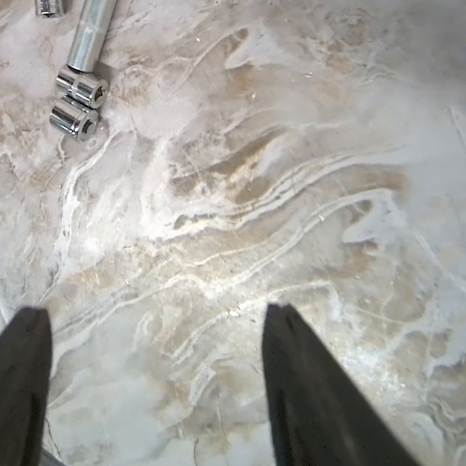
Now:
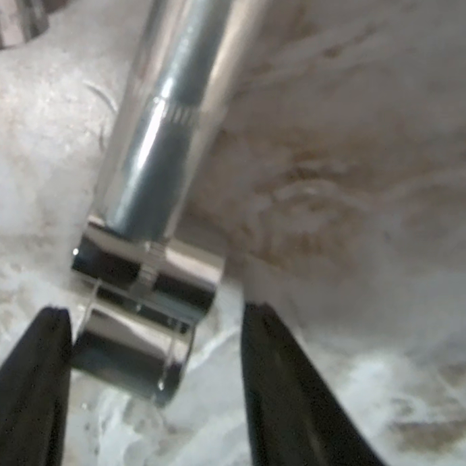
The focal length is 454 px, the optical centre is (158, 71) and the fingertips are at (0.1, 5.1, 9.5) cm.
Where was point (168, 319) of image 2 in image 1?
[83, 102]
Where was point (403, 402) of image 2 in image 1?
[173, 166]
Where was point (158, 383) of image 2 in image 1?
[76, 128]
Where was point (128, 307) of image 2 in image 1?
[66, 94]
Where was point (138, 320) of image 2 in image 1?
[70, 102]
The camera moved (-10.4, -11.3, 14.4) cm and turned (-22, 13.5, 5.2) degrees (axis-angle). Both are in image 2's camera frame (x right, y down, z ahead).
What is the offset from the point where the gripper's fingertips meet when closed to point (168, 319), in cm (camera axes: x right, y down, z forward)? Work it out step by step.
Same point in image 1: (83, 102)
Lens distortion: small
With the camera's turn undone = (83, 102) rotated by (22, -13.5, -5.2) degrees = (-47, -69)
Parallax in y = -69 - 319 = -388 px
Pixels from centre = -69 - 71 = -140 px
Depth = (focal length * move down - pixels from centre * move ahead) / parallax = (454 * (-11.3) - (-140) * 14.4) / (-388) = (-5130.2 - (-2016)) / (-388) = -3114.2 / (-388) = 8.0 cm
Right of the camera ≈ 0.2 cm
Down from the camera ≈ 4.1 cm
From the fingertips = (right, down, depth) - fingertips = (0.2, 4.1, 8.0) - (0.1, 5.1, 9.5) = (0.1, -1.0, -1.5) cm
Between the fingers? maybe
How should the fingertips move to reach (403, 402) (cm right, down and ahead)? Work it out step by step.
Same point in image 1: (173, 166)
Lens distortion: small
With the camera's turn undone = (173, 166) rotated by (22, -13.5, -5.2) degrees = (64, -8)
Parallax in y = -8 - 402 = -410 px
Pixels from centre = -8 - 71 = -79 px
Depth = (focal length * move down - pixels from centre * move ahead) / parallax = (454 * (-11.3) - (-79) * 14.4) / (-410) = (-5130.2 - (-1137.6)) / (-410) = -3992.6 / (-410) = 9.7 cm
Right of the camera ≈ 5.3 cm
Down from the camera ≈ 6.6 cm
From the fingertips = (right, down, depth) - fingertips = (5.3, 6.6, 9.7) - (0.1, 5.1, 9.5) = (5.2, 1.5, 0.2) cm
Between the fingers? no
